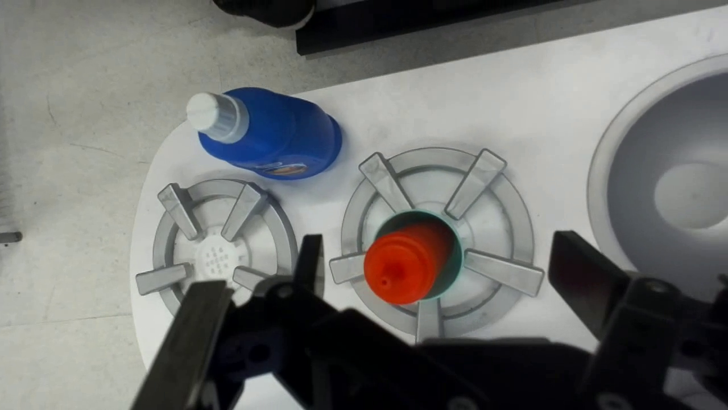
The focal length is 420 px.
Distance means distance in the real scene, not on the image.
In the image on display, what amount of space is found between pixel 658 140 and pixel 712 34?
0.225 feet

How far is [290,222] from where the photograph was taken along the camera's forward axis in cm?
32.9

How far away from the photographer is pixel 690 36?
0.261 metres

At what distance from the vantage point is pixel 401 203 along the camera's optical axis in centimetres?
28.3

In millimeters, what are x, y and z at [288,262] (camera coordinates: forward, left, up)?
(319, 58, -43)

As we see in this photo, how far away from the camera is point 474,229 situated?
287 millimetres

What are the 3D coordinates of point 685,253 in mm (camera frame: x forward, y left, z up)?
(280, -216, -32)

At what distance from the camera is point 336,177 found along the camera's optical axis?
1.051 feet

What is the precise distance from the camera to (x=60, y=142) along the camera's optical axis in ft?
3.231

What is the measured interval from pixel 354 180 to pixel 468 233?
93 mm

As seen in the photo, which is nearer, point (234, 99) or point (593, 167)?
point (234, 99)

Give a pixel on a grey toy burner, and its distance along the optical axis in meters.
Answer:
(504, 273), 0.259 meters

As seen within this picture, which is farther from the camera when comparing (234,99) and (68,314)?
(68,314)

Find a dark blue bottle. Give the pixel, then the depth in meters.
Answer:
(279, 131), 0.239 meters

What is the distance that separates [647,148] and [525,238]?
0.344ft

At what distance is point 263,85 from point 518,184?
67.5 centimetres

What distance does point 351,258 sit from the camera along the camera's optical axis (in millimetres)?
290

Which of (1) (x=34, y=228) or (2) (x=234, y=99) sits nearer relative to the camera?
(2) (x=234, y=99)

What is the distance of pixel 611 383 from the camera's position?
71 mm
